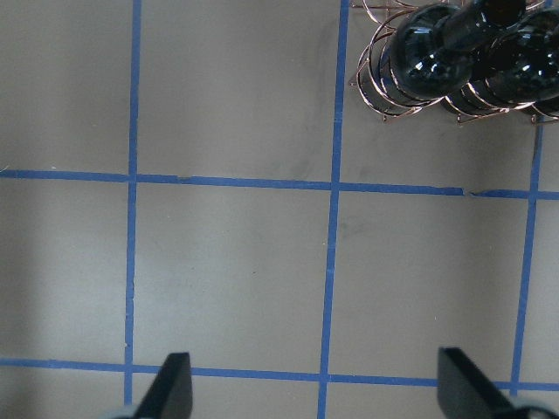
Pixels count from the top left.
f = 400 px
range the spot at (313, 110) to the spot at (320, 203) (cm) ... 11.1
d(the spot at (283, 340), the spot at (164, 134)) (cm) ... 29.0
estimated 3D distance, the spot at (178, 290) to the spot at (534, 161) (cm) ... 45.7
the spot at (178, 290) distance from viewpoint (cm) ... 49.8
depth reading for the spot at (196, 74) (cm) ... 47.6
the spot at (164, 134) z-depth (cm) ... 48.2
